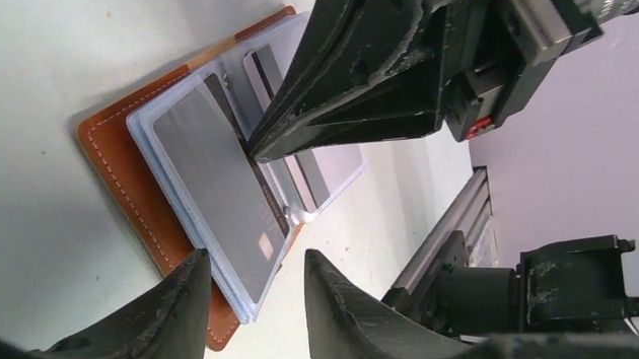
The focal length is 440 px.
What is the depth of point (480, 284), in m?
0.378
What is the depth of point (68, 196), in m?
0.137
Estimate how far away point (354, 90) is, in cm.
14.0
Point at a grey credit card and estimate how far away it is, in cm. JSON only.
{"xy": [197, 130], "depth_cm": 16.8}
